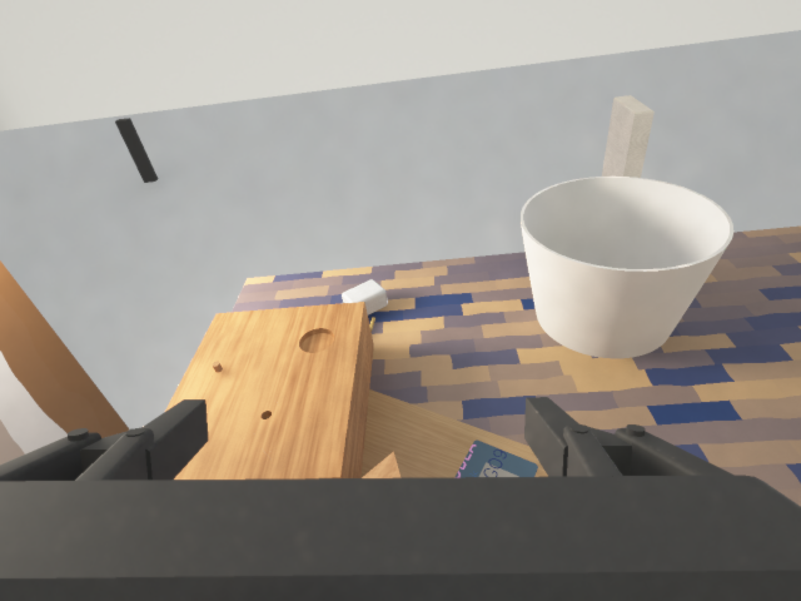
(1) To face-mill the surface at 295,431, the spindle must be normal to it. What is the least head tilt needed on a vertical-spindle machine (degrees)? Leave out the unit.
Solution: 0
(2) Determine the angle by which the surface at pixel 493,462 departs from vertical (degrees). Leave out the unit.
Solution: 90
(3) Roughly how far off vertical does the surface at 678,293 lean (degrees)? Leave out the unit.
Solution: 10
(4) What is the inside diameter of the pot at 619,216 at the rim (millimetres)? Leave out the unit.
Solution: 170
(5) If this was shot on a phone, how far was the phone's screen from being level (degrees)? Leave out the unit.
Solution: 52
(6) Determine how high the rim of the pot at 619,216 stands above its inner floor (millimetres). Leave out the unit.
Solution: 113
